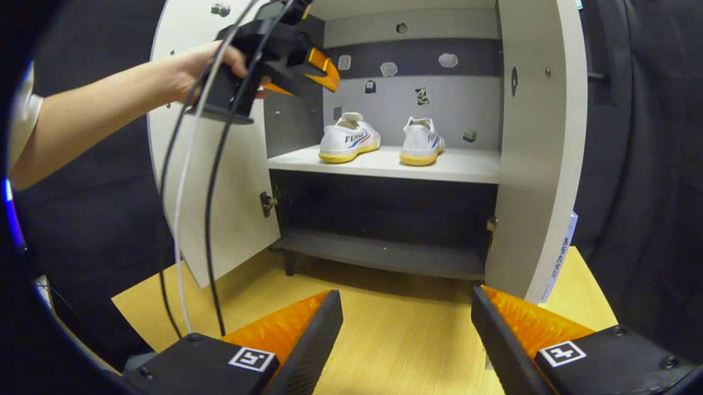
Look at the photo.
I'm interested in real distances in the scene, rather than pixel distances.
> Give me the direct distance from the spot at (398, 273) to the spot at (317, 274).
205 millimetres.
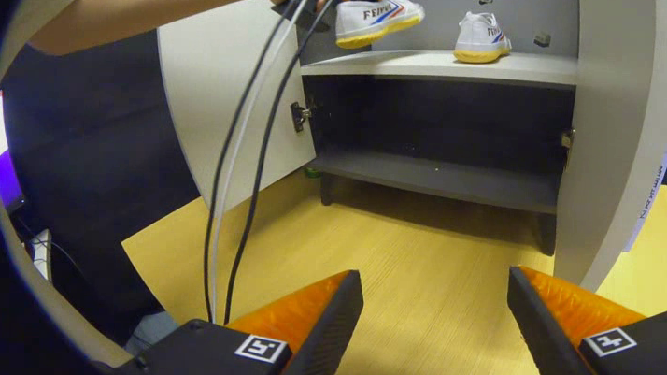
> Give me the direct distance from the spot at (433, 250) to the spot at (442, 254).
19 millimetres.
